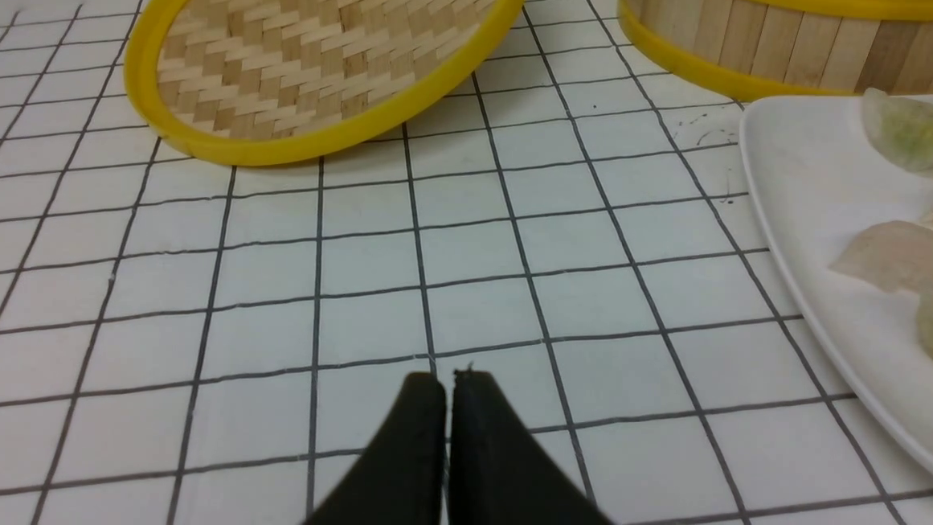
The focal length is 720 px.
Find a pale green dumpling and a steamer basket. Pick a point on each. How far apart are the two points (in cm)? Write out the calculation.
Pale green dumpling: pixel (902, 121), depth ≈ 35.5 cm
Steamer basket: pixel (302, 43), depth ≈ 43.2 cm
Difference in the image plane ≈ 31.2 cm
Depth difference = 43.2 - 35.5 = 7.7 cm
Distance = √(difference in the image plane² + depth difference²) = √(31.2² + 7.7²) = 32.1 cm
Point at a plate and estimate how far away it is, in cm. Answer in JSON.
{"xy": [831, 190], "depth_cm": 34.6}
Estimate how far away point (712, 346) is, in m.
0.289
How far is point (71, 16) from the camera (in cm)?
51.8
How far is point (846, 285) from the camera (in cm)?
30.3
